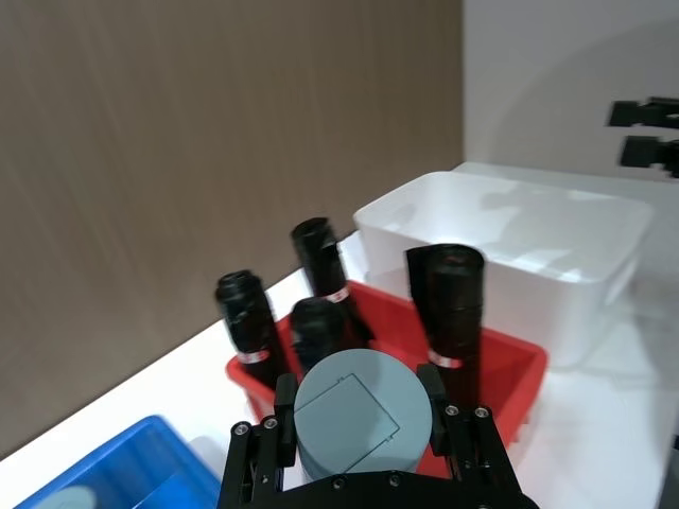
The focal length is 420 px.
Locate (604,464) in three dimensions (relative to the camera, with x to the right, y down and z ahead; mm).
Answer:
(213, 175, 335)

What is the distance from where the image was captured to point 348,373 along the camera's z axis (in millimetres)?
163

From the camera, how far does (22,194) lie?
15.12 inches

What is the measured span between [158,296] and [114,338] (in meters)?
0.067

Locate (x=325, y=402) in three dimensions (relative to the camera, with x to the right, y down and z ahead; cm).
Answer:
(-0.6, 5.8, 15.7)

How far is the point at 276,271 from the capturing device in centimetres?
64.0

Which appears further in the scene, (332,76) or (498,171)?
(498,171)

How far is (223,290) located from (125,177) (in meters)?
0.207

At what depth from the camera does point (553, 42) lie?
758 millimetres

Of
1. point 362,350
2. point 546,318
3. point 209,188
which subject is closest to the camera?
point 362,350

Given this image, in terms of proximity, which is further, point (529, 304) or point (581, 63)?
point (581, 63)

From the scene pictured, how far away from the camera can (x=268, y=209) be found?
1.973 feet

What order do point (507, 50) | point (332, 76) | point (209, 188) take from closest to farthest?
1. point (209, 188)
2. point (332, 76)
3. point (507, 50)

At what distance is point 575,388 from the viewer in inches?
15.80

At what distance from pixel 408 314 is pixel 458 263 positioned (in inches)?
5.18

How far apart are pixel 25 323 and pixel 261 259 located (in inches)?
11.35

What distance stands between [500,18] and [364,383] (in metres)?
0.870

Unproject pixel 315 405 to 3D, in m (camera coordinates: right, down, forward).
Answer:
(-0.010, 0.059, 0.157)

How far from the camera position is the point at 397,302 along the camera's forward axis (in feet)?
1.440

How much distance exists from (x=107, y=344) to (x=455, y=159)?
786mm

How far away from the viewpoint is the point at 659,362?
418 mm

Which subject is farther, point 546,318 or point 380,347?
point 380,347

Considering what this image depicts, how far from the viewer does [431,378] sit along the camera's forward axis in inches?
6.68
